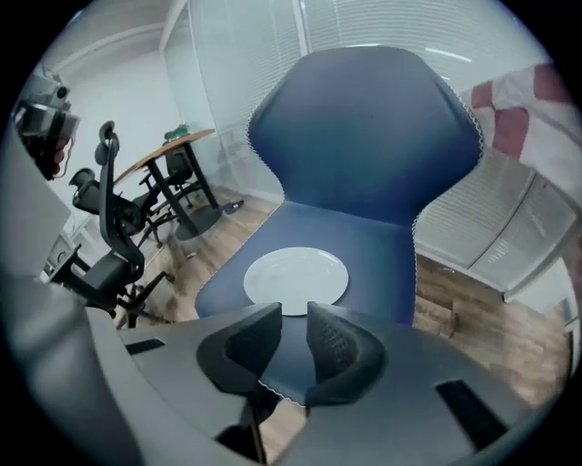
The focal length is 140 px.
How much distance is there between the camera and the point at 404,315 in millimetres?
179

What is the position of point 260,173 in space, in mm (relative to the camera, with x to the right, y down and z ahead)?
(-299, -565, 1179)

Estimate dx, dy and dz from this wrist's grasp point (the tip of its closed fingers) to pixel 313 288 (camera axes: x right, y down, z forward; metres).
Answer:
(0.040, 0.035, 0.118)

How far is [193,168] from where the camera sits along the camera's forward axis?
109.8 cm

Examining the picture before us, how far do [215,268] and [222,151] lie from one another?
1255mm

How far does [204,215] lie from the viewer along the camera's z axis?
4.497 feet

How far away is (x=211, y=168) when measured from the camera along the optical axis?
1.71 metres

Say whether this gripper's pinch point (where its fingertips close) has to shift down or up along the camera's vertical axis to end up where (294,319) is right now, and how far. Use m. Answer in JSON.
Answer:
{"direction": "down", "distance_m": 0.077}

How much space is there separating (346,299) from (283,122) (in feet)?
1.27

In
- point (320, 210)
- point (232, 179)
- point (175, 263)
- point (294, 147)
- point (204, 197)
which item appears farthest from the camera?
point (204, 197)

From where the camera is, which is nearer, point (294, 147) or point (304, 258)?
point (304, 258)

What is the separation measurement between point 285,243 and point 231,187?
1.72m

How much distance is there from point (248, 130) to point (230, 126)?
110.6cm

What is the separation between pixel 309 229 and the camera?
341 millimetres

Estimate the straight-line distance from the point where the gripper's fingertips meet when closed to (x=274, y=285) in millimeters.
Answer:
139

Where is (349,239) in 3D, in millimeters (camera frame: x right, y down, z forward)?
(127, 9, 301)

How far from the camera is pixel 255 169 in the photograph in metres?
1.19

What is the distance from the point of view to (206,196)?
4.323 feet

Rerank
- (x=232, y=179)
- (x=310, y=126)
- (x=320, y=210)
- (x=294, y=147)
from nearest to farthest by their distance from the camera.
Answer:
(x=310, y=126)
(x=294, y=147)
(x=320, y=210)
(x=232, y=179)

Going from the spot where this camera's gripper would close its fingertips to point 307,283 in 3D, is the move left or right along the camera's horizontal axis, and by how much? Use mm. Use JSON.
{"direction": "right", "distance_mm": 32}

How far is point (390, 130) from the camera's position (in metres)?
0.19

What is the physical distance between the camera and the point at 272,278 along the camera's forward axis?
0.811ft

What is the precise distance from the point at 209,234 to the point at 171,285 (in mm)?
530

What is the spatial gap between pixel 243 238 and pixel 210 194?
74.5cm

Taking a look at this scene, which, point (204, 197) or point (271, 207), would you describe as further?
point (204, 197)

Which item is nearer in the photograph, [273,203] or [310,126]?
[310,126]

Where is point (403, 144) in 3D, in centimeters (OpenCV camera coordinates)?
(20.2, -16.8, 18.8)
